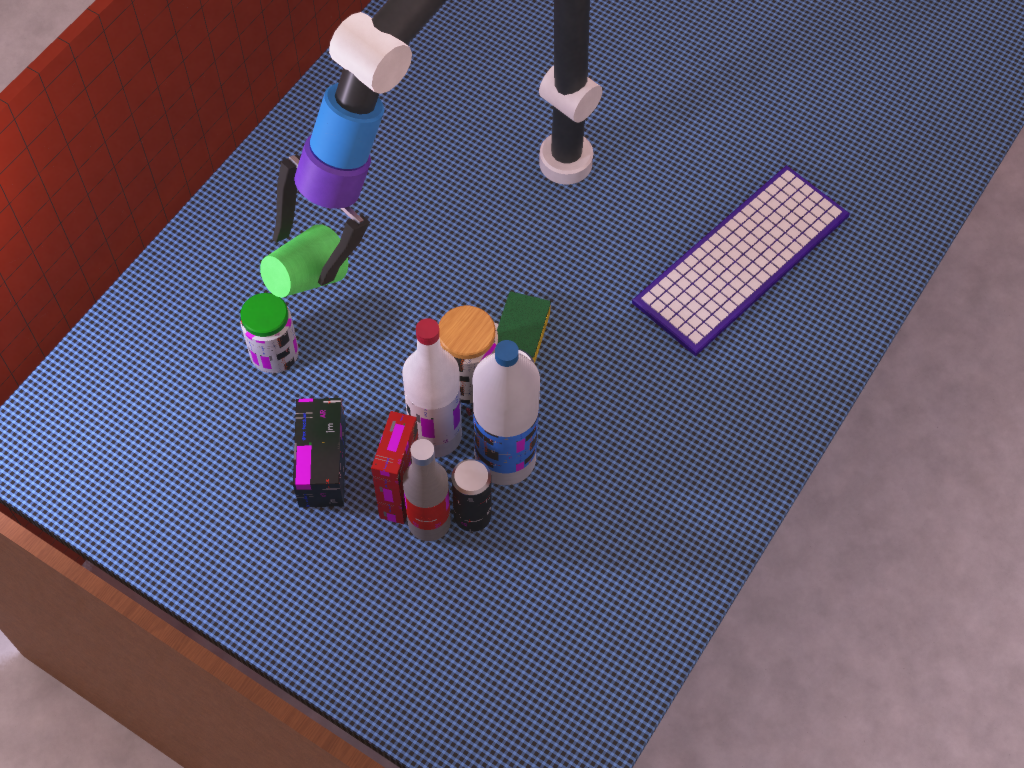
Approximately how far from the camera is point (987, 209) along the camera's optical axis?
10.450 feet

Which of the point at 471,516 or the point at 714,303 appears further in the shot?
the point at 714,303

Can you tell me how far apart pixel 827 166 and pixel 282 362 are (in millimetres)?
921

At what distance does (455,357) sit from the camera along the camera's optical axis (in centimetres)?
211.3

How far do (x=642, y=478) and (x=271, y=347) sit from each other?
561mm

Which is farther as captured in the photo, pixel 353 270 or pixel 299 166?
pixel 353 270

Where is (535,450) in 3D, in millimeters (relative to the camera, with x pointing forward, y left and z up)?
(2133, -33, -93)

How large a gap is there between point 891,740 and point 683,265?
95.4 cm

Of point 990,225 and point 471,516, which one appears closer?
point 471,516

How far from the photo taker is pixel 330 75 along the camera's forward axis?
2511 mm

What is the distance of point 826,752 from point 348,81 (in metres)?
1.52

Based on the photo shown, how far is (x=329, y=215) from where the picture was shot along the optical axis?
2379 millimetres

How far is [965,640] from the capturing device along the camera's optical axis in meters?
2.74

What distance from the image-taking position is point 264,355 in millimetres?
2192

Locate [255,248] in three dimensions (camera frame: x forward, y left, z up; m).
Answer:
(2.348, 0.396, 0.209)

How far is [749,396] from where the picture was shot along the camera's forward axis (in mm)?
2234

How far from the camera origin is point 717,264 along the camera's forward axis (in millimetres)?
2322
